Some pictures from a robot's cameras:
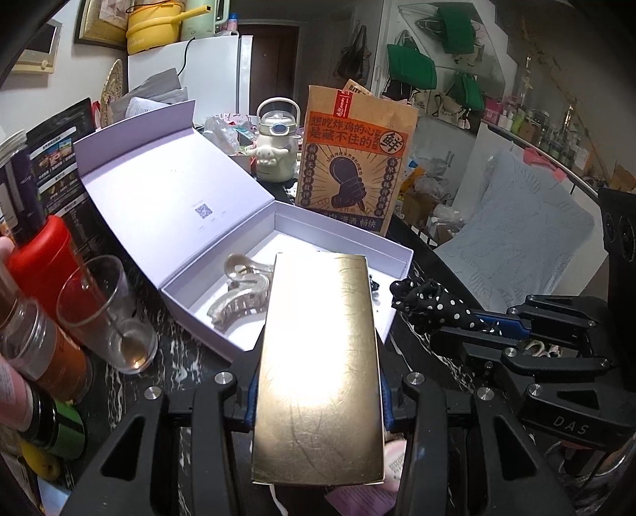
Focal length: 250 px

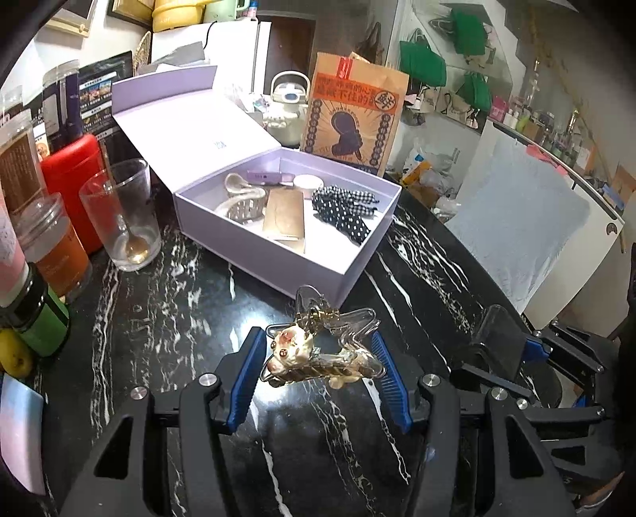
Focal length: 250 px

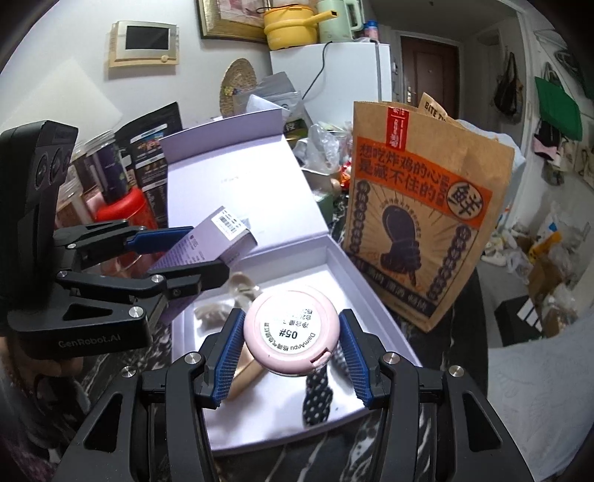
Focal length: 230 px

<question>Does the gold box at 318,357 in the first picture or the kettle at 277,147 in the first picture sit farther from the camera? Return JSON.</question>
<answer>{"estimate": "kettle"}</answer>
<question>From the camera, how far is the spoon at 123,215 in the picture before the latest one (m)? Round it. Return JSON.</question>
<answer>{"estimate_m": 0.18}</answer>
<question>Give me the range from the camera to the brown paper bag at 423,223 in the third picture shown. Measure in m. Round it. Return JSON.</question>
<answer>{"estimate_m": 0.19}</answer>
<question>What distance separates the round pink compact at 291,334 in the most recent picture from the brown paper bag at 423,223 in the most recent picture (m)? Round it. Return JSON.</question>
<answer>{"estimate_m": 0.16}</answer>
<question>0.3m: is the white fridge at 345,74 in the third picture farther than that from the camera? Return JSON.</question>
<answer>{"estimate": true}</answer>
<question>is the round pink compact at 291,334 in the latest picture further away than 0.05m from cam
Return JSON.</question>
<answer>{"estimate": true}</answer>
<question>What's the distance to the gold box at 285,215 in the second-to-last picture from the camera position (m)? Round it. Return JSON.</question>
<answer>{"estimate_m": 0.26}</answer>
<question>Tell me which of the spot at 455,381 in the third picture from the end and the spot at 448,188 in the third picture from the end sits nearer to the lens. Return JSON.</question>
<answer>{"estimate": "spot at 455,381 in the third picture from the end"}</answer>
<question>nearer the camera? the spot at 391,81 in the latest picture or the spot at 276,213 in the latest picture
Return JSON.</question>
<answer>{"estimate": "spot at 276,213 in the latest picture"}</answer>
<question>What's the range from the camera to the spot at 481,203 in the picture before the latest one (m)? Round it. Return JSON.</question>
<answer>{"estimate_m": 0.71}</answer>
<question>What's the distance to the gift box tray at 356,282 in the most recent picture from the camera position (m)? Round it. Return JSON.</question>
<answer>{"estimate_m": 0.26}</answer>
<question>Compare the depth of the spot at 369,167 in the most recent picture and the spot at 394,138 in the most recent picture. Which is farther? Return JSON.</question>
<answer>{"estimate": "spot at 369,167 in the most recent picture"}</answer>
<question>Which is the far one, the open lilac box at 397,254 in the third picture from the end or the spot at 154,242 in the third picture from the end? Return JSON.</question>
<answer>{"estimate": "open lilac box at 397,254 in the third picture from the end"}</answer>
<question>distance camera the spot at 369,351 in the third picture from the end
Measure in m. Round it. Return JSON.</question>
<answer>{"estimate_m": 0.09}</answer>
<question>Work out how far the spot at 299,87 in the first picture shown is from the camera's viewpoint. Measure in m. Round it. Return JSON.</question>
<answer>{"estimate_m": 2.87}</answer>
